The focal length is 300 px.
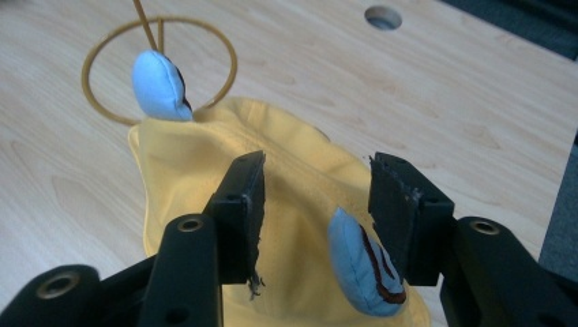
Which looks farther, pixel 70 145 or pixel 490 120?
pixel 490 120

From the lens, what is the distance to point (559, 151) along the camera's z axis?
11.89 inches

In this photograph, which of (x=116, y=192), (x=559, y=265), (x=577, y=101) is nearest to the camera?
(x=116, y=192)

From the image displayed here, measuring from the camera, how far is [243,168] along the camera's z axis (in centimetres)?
9.0

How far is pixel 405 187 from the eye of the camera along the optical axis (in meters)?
0.079

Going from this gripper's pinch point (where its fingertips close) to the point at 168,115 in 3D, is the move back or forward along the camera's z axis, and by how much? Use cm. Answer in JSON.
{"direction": "forward", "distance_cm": 1.9}

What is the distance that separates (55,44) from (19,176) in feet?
0.537

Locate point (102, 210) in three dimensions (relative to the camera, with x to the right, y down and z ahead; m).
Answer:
(-0.154, 0.040, 0.245)

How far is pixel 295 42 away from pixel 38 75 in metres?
0.277

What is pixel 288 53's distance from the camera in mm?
342

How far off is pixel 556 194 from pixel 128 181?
39.5 cm

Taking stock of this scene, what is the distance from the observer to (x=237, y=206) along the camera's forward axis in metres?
0.072

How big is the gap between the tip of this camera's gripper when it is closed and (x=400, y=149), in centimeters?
20.7

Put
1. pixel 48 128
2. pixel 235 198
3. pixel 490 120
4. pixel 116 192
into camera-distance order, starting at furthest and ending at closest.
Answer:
pixel 490 120 > pixel 48 128 > pixel 116 192 > pixel 235 198

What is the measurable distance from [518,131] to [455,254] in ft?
1.059

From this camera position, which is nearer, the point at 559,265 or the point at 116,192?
the point at 116,192

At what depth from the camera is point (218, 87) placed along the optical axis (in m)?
0.313

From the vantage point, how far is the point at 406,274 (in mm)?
78

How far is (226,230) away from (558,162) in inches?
14.31

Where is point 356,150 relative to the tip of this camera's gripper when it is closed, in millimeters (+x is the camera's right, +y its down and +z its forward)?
(57, -19, 175)

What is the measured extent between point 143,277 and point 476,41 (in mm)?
449

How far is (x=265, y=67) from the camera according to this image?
330 millimetres

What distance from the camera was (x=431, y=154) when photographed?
0.955ft

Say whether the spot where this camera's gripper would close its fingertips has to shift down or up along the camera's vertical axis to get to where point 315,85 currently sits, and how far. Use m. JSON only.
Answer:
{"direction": "up", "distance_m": 0.091}

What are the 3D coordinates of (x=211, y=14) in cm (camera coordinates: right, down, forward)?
(-9.5, -18.5, 36.6)

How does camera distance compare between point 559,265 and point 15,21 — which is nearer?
point 15,21

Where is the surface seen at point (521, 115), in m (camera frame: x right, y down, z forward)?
(0.255, -0.053, 0.322)
